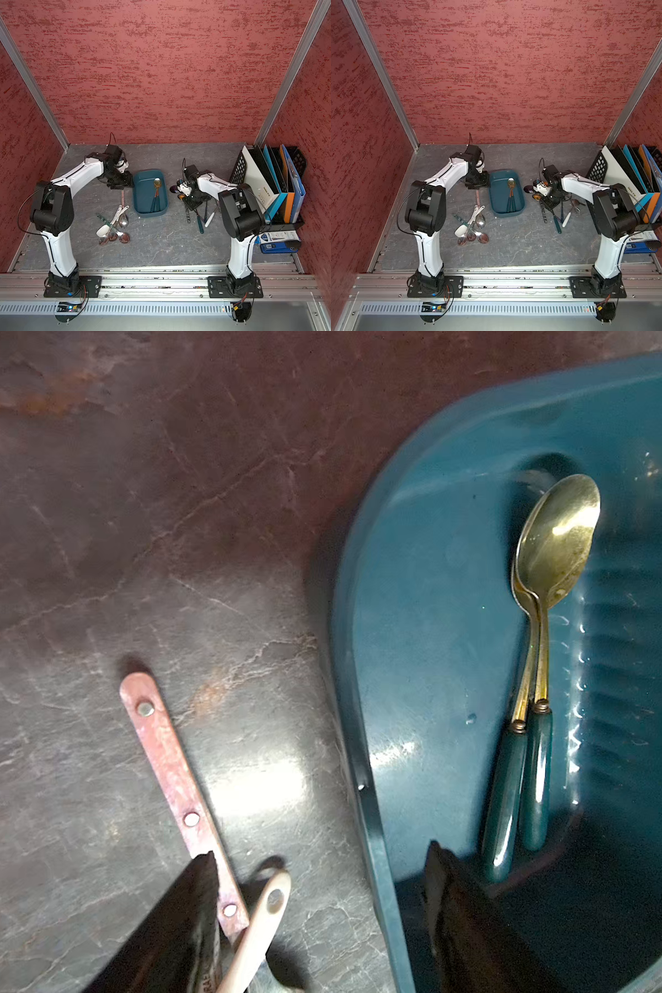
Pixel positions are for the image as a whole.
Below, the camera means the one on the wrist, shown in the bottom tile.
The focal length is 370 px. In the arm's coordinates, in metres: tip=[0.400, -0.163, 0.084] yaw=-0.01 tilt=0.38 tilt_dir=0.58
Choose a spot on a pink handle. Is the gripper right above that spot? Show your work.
Pink handle: at (169, 767)
Spot straight below the gripper: (272, 743)
Offset right in the image ≈ -0.040 m
Offset up in the image ≈ 0.002 m
Image right, in the arm's axes = (cos(yaw), sin(yaw)) = (cos(-0.01), sin(-0.01)) = (1.000, -0.010)
Image up, in the arm's axes = (-sin(yaw), cos(yaw)) = (0.010, 1.000)
Move = offset right × image right + offset up × image up = -0.040 × (1.000, -0.010) + 0.002 × (0.010, 1.000) = (-0.040, 0.002) m
Goal = tip + move = (0.400, -0.163) + (-0.040, 0.002) = (0.360, -0.161) m
Distance to move = √((-0.040)² + 0.002²) = 0.040 m
Lined up (within 0.02 m)? 0.040 ≥ 0.02, so no
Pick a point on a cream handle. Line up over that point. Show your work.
Cream handle: at (265, 915)
Spot straight below the gripper: (272, 743)
Offset right in the image ≈ -0.008 m
Offset up in the image ≈ -0.073 m
Image right, in the arm's axes = (cos(yaw), sin(yaw)) = (cos(-0.01), sin(-0.01)) = (1.000, -0.010)
Image up, in the arm's axes = (-sin(yaw), cos(yaw)) = (0.010, 1.000)
Move = offset right × image right + offset up × image up = -0.008 × (1.000, -0.010) + (-0.073) × (0.010, 1.000) = (-0.009, -0.073) m
Goal = tip + move = (0.400, -0.163) + (-0.009, -0.073) = (0.391, -0.236) m
Distance to move = √((-0.009)² + (-0.073)²) = 0.074 m
Lined up before the move (within 0.02 m)? 0.074 ≥ 0.02, so no
